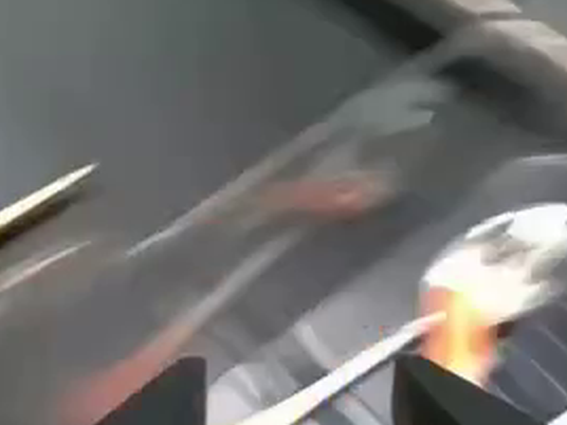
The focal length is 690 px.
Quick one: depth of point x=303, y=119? I'd say 33.3 centimetres.
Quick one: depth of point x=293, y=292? I'd say 27.7 centimetres.
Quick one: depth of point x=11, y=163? I'd say 32.1 centimetres.
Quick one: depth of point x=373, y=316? I'd say 26.7 centimetres.
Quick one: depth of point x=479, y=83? I'd say 33.3 centimetres.
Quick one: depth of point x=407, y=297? I'd say 27.1 centimetres.
